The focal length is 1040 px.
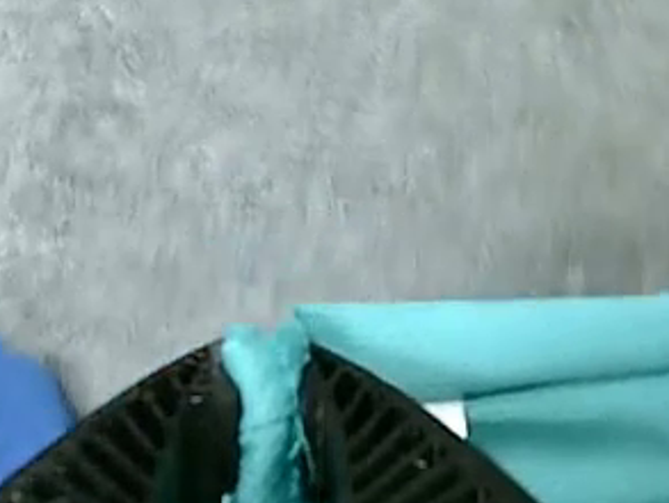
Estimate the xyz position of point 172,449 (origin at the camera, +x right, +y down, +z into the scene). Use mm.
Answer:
(-17, 20, 108)

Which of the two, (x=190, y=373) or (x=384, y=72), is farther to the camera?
(x=384, y=72)

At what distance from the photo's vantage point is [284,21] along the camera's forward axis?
300 mm

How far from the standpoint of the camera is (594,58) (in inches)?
11.57

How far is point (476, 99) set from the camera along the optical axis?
0.959 ft

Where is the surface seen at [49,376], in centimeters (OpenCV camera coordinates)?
(-7.3, 3.2, 26.5)

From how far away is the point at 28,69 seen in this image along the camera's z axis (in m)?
0.30

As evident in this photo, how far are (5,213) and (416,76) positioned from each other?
0.12 meters

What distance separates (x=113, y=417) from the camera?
0.367 ft

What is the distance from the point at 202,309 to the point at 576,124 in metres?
0.12

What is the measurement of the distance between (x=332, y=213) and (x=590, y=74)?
8.3 cm

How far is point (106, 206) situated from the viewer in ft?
0.94

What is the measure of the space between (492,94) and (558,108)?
0.02 meters

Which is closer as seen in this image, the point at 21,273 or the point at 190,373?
the point at 190,373

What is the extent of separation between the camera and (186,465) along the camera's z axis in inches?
4.46

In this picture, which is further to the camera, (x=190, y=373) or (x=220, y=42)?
(x=220, y=42)

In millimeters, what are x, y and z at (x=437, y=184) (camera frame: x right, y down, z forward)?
(28, -19, 287)

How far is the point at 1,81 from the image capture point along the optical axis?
299 mm

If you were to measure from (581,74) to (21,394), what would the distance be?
174 millimetres

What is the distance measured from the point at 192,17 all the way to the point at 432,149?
81mm

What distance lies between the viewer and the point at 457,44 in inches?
11.67
